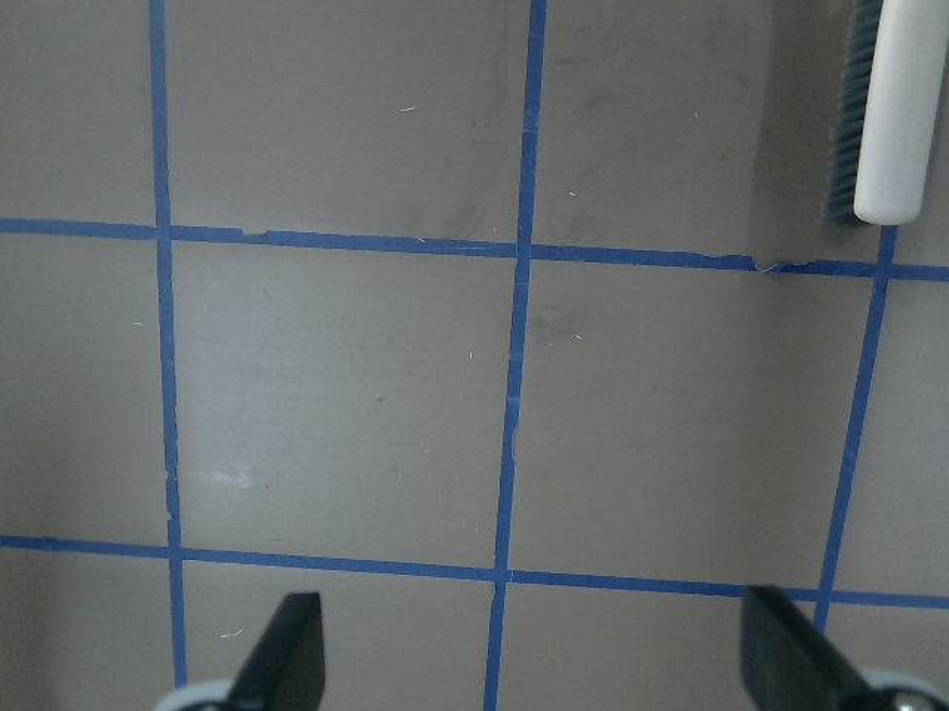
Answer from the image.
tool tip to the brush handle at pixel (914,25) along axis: 9.3 in
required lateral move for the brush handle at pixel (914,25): right
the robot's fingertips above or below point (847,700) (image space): above
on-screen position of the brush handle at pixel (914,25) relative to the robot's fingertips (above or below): above
